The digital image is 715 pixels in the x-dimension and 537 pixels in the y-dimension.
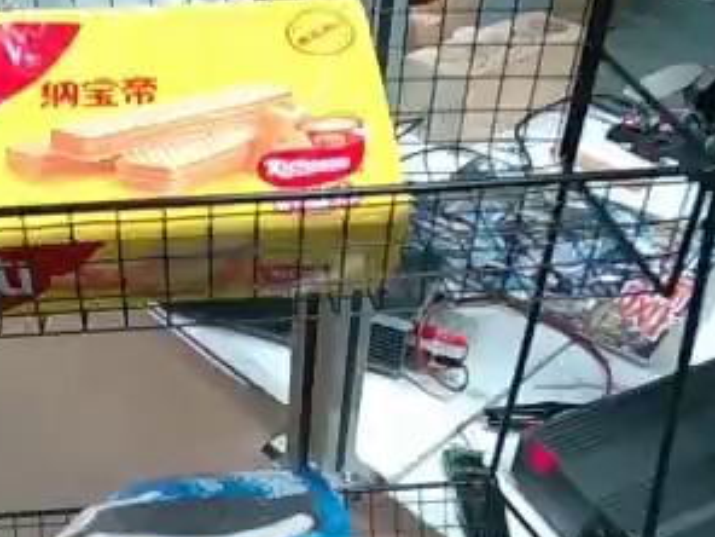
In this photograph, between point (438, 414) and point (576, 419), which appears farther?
point (438, 414)

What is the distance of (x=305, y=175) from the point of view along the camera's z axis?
10.79 inches

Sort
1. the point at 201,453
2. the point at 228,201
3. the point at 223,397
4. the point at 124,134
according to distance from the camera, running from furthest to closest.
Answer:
the point at 223,397 → the point at 201,453 → the point at 124,134 → the point at 228,201

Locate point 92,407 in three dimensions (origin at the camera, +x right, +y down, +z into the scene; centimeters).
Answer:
(-21.6, 11.3, 73.8)

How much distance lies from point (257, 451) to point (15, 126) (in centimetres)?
48.0

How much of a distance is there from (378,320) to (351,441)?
13.3 cm

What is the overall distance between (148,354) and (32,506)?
0.188m

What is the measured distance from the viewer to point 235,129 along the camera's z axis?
0.281 meters

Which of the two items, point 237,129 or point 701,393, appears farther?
point 701,393

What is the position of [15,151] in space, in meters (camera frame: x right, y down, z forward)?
(-0.100, -0.034, 0.266)

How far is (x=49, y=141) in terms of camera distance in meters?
0.269

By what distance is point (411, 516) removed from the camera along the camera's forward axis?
68.0 centimetres

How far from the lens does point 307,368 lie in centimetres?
63.6

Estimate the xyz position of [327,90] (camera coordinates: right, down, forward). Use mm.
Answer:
(-10, -54, 292)

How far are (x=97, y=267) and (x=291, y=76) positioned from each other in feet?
0.283

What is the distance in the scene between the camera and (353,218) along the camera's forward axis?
268 mm

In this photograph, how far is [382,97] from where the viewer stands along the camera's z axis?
0.293 meters

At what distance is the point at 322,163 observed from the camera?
27.7 cm

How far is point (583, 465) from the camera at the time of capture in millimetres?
671

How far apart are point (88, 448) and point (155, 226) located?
1.622 feet

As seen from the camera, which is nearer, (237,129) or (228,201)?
(228,201)

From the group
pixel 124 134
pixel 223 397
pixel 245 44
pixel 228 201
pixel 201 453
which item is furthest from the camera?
pixel 223 397

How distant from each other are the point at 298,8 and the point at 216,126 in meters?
0.057
